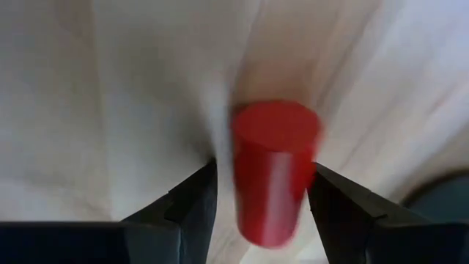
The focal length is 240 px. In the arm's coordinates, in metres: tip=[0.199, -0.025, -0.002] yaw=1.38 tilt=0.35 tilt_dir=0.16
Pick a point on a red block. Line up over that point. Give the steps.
Red block: at (275, 169)
Going straight down, the gripper lands at: (259, 174)
Error right in the picture ≈ 0.000 m
Error up in the picture ≈ 0.025 m
Picture right, in the arm's axes = (cos(yaw), sin(yaw)) = (cos(1.38), sin(1.38)) = (0.190, 0.982)
Picture up, in the arm's axes = (-sin(yaw), cos(yaw)) = (-0.982, 0.190)
Move = error right * picture right + error up * picture up = 0.000 * (0.190, 0.982) + 0.025 * (-0.982, 0.190) = (-0.025, 0.005) m
Target = tip + move = (0.199, -0.025) + (-0.025, 0.005) = (0.174, -0.020) m
Distance to move = sqrt((-0.025)^2 + 0.005^2) = 0.025 m
Lined up to begin with (within 0.02 m)? 0.025 >= 0.02, so no
